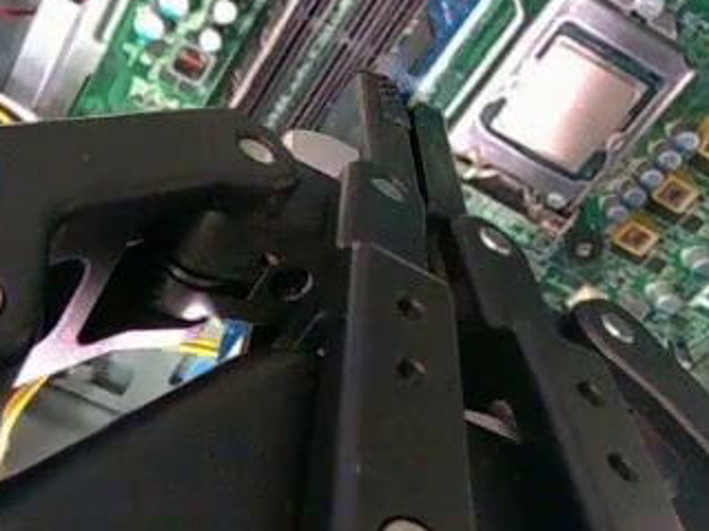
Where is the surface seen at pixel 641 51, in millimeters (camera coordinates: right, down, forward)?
(76, -57, 232)

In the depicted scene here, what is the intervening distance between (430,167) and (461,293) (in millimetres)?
34

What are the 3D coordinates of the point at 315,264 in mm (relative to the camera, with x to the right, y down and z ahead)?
(-5, 0, 115)

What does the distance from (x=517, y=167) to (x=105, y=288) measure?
0.549 feet

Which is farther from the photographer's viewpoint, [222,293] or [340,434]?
[222,293]

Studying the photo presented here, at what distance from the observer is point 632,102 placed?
9.47 inches

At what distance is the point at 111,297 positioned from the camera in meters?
0.11

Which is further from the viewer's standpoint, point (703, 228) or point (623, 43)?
point (703, 228)

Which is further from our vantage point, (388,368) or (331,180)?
(331,180)

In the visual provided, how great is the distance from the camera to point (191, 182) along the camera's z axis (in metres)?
0.10

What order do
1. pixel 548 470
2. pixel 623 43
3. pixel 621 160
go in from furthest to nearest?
pixel 621 160, pixel 623 43, pixel 548 470

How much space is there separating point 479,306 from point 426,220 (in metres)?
0.02

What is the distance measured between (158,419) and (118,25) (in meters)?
0.18

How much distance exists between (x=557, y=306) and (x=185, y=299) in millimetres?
199

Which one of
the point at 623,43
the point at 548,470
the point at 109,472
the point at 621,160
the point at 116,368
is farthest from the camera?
the point at 116,368

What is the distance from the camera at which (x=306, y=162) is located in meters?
0.14

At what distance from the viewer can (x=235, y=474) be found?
0.246 feet

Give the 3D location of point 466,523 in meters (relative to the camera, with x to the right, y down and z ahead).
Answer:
(0.009, 0.021, 0.073)

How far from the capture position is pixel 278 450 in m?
0.08

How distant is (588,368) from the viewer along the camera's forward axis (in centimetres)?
10.4

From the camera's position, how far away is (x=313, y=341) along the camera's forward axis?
0.10 m

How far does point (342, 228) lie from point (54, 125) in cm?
3.8

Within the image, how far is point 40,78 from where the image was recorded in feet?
0.82
